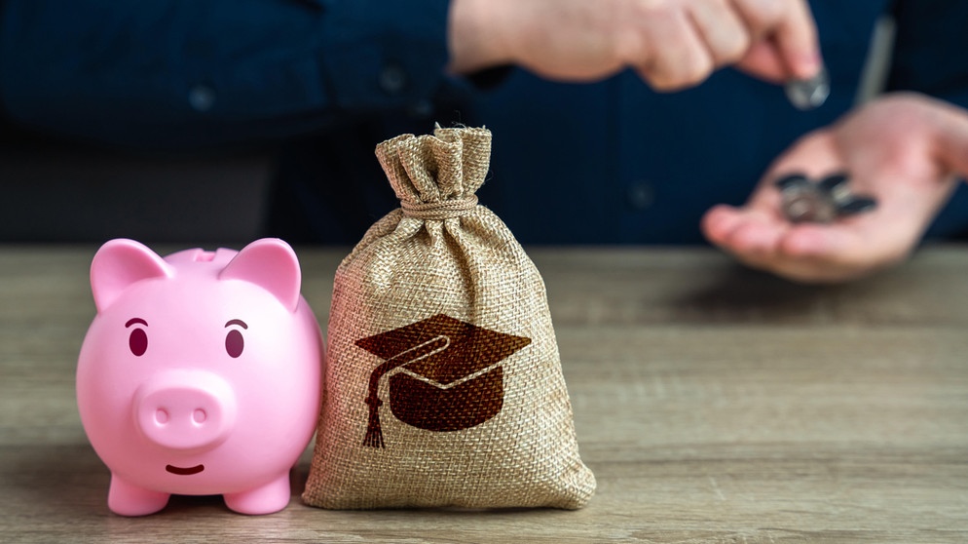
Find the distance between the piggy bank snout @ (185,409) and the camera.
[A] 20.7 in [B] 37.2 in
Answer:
[A] 20.7 in
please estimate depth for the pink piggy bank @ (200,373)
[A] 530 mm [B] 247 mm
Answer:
[A] 530 mm
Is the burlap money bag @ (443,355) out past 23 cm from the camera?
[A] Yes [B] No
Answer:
[A] Yes
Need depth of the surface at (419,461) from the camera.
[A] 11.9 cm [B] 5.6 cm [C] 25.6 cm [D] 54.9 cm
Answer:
[D] 54.9 cm
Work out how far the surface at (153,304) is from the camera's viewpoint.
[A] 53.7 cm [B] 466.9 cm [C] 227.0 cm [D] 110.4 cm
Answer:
[A] 53.7 cm
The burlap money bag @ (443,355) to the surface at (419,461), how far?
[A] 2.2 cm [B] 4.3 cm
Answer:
[B] 4.3 cm
